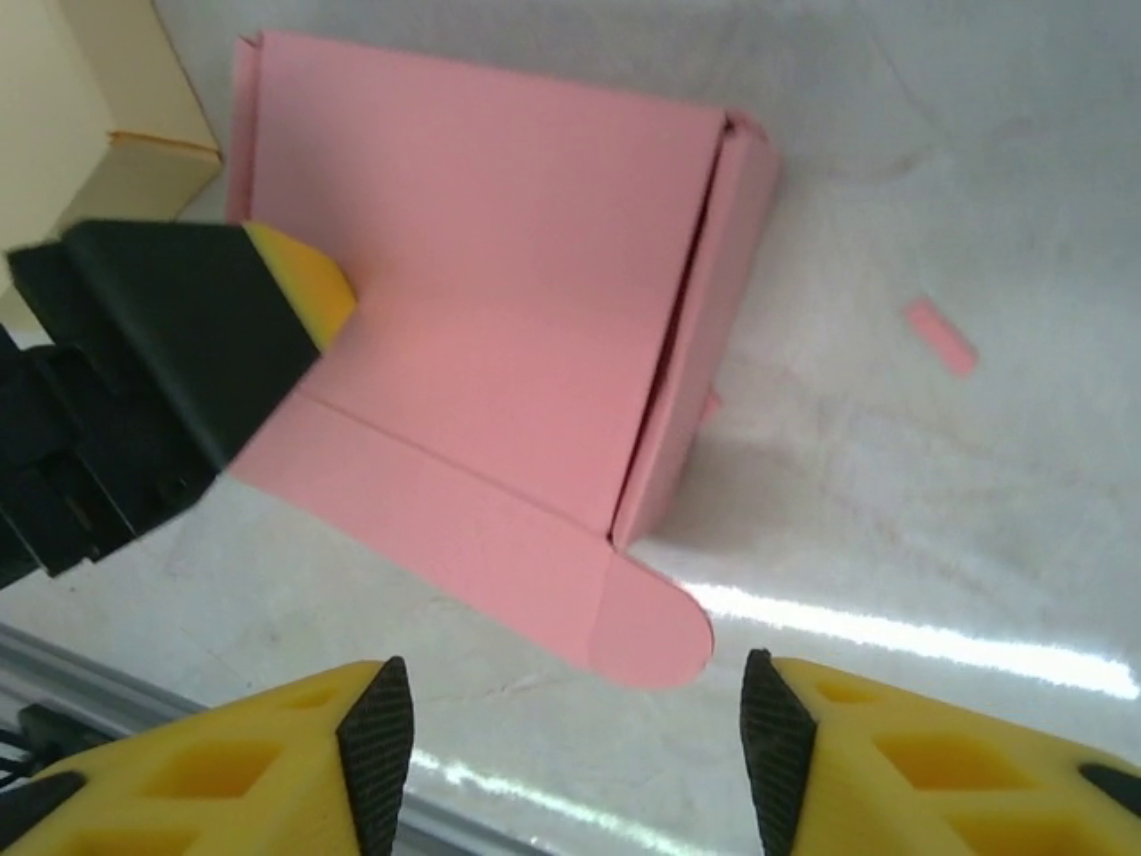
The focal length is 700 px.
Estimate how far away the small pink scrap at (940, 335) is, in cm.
16.5
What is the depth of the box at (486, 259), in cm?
18.9
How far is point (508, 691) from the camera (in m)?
0.26
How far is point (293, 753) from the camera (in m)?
0.07
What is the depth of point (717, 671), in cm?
21.6
